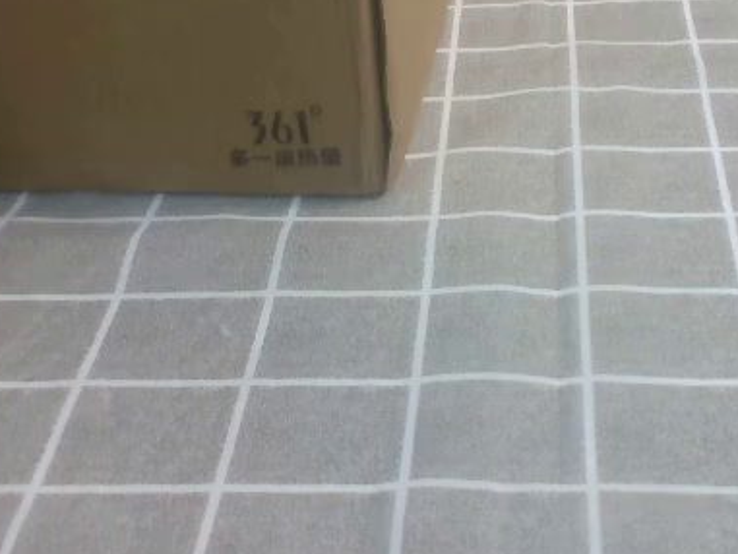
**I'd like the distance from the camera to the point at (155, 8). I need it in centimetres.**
36.9 cm

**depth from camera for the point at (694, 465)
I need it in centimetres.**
29.1 cm

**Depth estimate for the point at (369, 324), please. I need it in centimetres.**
34.6 cm

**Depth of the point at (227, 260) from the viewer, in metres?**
0.378 m

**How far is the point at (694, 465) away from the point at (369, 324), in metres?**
0.105 m

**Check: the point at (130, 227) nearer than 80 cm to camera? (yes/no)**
yes

